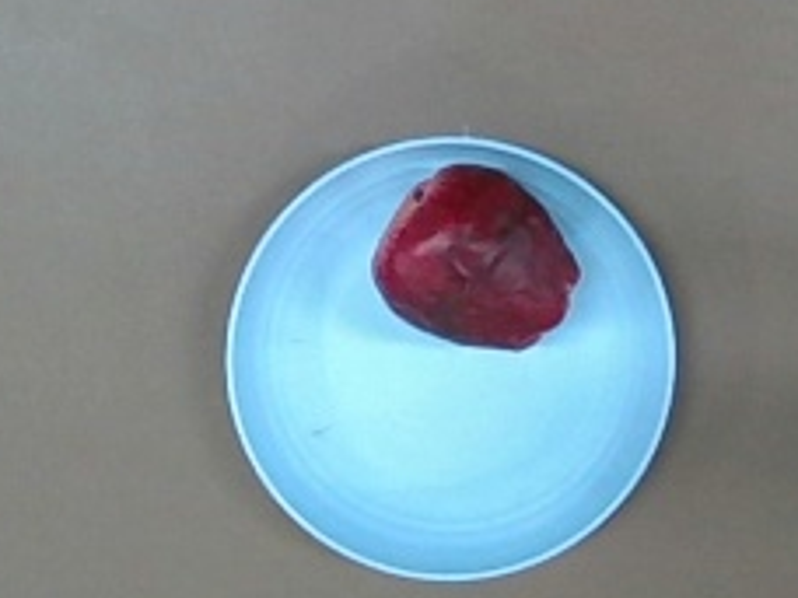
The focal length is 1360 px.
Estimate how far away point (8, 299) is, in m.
0.618
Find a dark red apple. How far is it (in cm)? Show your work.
Pixel: (474, 260)
Endpoints: (407, 197), (543, 333)
Apparent size = √((543 - 407)² + (333 - 197)²) = 192 px
True size ≈ 8.0 cm
Distance = focal length · true size / apparent size = 1360 · 8.0 / 192 = 56.7 cm
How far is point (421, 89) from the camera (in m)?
0.620
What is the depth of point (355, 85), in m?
0.618
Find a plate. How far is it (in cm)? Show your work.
Pixel: (432, 459)
Endpoints: (225, 358), (673, 358)
Apparent size = 673 - 225 = 448 px
True size ≈ 19.9 cm
Distance = focal length · true size / apparent size = 1360 · 19.9 / 448 = 60.4 cm
